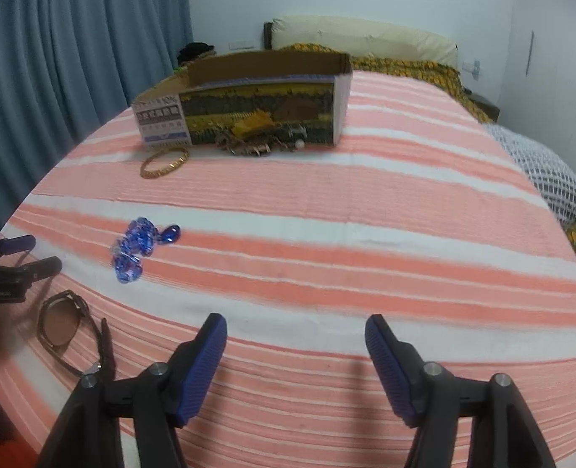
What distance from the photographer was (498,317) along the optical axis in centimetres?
13.0

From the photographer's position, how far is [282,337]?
14.2cm

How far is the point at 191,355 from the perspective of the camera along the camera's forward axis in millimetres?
81

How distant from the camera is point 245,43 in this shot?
2047mm

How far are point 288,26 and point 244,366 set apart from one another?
2490 mm

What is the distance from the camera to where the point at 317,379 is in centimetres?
12.3

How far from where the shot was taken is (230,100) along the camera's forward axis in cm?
26.6

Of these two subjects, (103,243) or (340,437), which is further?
(103,243)

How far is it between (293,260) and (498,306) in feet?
0.52

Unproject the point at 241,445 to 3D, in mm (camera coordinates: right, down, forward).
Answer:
(-25, 107, 97)

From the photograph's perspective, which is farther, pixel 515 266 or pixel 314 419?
pixel 515 266

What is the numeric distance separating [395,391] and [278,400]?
2.77 inches

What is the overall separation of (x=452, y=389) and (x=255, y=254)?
0.500 ft

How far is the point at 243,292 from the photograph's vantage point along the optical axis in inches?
6.47

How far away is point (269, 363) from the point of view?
0.13m

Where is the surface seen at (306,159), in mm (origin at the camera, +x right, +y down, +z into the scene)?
(20, -81, 273)

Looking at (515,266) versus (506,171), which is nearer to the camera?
(515,266)

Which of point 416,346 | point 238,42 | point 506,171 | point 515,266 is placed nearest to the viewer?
point 416,346

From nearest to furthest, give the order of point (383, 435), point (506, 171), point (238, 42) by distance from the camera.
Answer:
point (383, 435), point (506, 171), point (238, 42)

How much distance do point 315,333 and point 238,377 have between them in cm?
5.2

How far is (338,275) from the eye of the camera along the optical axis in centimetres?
16.9

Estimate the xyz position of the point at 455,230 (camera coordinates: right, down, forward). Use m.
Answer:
(0.145, -0.005, 0.190)

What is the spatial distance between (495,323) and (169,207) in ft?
0.96
